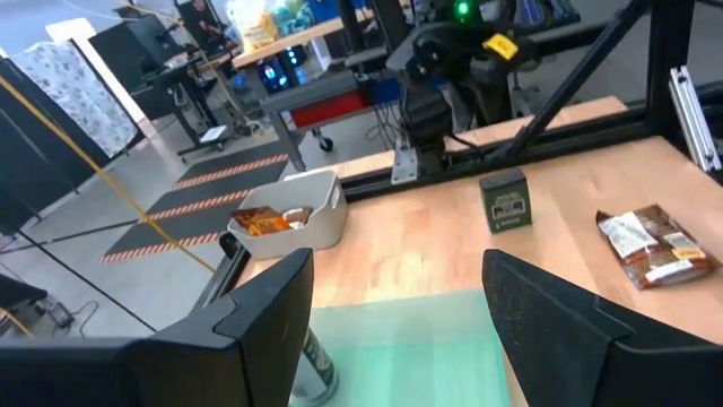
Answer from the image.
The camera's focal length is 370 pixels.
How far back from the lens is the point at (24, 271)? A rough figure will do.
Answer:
320 centimeters.
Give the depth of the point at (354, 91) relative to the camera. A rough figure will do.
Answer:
228 centimeters.
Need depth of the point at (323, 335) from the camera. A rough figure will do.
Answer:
46 centimeters.
